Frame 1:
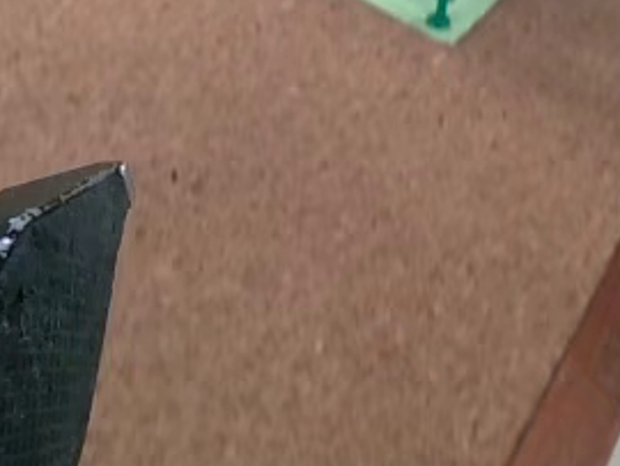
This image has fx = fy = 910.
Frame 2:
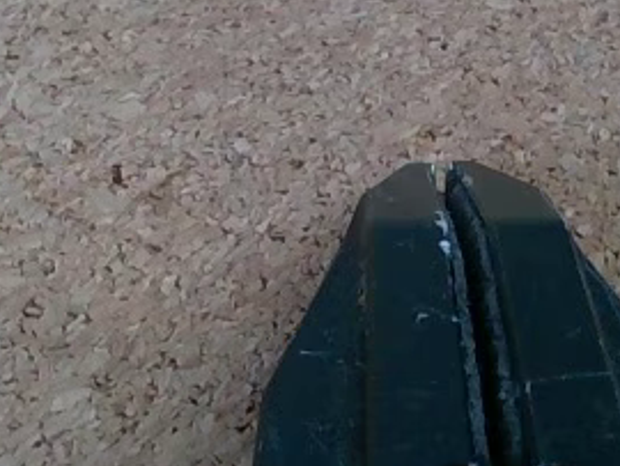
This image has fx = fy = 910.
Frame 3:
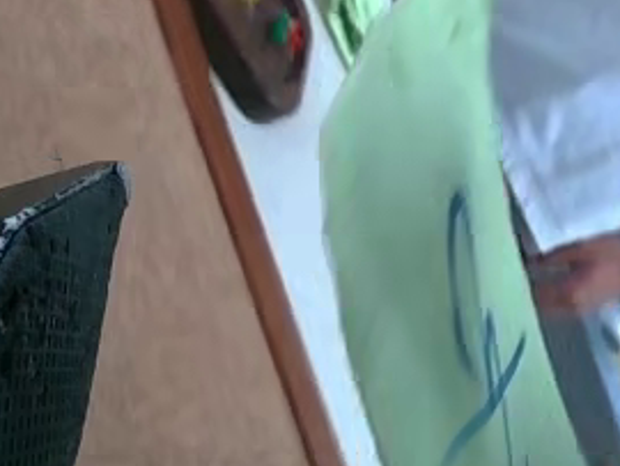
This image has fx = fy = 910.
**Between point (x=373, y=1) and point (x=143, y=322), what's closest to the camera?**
Point (x=143, y=322).

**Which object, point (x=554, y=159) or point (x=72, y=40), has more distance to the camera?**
Point (x=554, y=159).

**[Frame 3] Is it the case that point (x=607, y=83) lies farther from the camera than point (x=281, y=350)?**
Yep.

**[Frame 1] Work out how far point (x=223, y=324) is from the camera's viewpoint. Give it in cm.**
20.5 centimetres.

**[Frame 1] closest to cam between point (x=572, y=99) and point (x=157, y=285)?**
Point (x=157, y=285).

